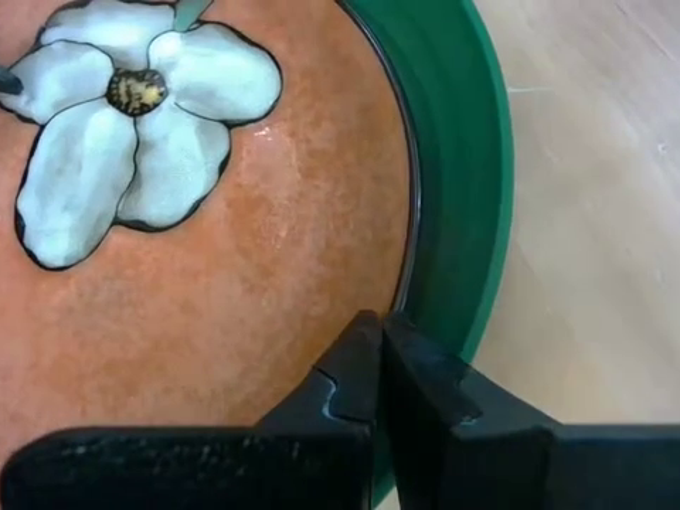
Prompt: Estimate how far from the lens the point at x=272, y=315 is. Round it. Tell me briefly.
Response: In camera coordinates, the point at x=272, y=315 has a depth of 13cm.

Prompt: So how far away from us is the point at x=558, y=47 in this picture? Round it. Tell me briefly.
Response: In this image, the depth of the point at x=558, y=47 is roughly 15cm.

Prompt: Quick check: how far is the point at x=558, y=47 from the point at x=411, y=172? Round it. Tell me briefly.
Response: The actual distance between the point at x=558, y=47 and the point at x=411, y=172 is close to 7cm.

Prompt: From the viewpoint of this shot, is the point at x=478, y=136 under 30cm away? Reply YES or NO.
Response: YES

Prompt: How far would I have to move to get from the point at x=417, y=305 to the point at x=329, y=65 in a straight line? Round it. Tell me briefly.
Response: The estimated distance from the point at x=329, y=65 to the point at x=417, y=305 is 8cm.

